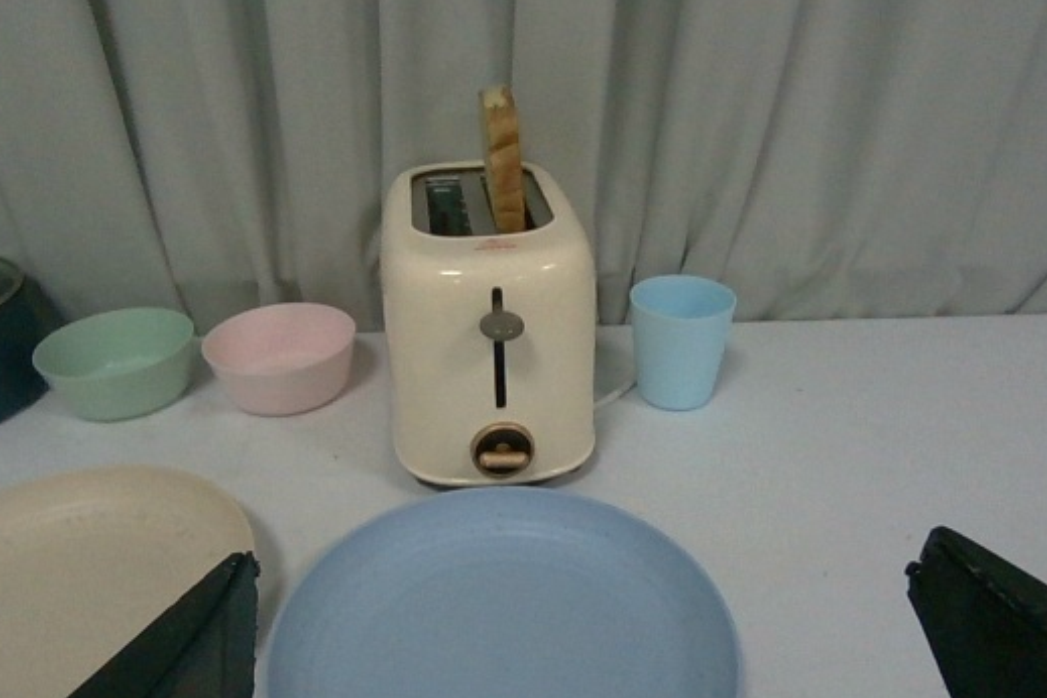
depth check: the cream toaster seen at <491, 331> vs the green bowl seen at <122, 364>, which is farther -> The green bowl.
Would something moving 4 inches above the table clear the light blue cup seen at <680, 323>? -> Yes.
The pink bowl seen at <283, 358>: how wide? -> About 4.3 inches.
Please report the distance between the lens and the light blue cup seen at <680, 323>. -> About 22.1 inches.
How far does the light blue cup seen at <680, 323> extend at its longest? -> About 4.2 inches.
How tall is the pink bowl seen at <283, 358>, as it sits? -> About 1.7 inches.
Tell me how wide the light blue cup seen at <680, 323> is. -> About 2.5 inches.
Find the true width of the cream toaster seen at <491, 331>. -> About 4.9 inches.
